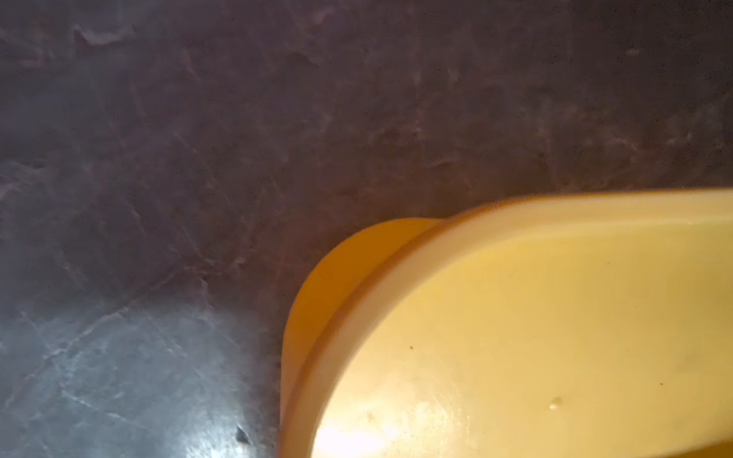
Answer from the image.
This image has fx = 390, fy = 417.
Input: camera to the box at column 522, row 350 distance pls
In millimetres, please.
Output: 158 millimetres.
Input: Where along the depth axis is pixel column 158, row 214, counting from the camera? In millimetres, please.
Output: 110 millimetres.
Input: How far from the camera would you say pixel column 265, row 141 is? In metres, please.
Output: 0.119 metres.
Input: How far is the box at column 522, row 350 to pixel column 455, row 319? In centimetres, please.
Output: 3.2 centimetres.
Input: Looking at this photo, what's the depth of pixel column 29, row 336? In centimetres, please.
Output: 9.9 centimetres.
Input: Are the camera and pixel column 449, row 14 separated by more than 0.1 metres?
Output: Yes.
